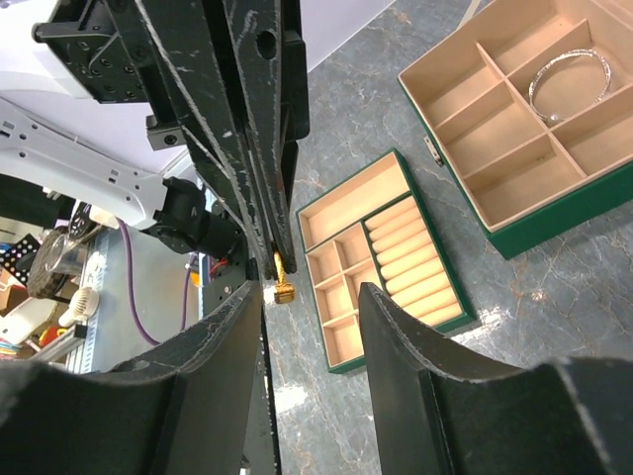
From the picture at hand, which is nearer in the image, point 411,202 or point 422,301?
point 422,301

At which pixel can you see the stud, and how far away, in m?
[283,288], 0.137 m

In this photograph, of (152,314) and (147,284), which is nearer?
(152,314)

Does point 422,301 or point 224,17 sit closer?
point 224,17

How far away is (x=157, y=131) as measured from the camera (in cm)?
18.3

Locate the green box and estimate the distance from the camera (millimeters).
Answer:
(554, 213), 301 millimeters

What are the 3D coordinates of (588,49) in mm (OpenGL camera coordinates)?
(249, 171, -348)

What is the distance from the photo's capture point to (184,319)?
2.045ft

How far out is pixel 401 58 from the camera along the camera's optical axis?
532 millimetres

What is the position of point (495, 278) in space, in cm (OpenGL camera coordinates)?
(16.6, -3.7, -35.4)

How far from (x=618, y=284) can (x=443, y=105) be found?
10.28 inches

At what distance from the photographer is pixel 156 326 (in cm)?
67.6

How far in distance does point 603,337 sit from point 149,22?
13.82 inches

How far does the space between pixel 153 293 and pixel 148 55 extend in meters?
0.64

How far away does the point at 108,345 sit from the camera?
755mm

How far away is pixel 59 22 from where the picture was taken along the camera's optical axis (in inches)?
9.09

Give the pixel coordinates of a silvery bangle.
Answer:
(568, 83)

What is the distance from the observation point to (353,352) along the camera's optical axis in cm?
41.1

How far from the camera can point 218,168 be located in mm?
176

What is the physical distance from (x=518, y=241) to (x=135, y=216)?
42.2cm
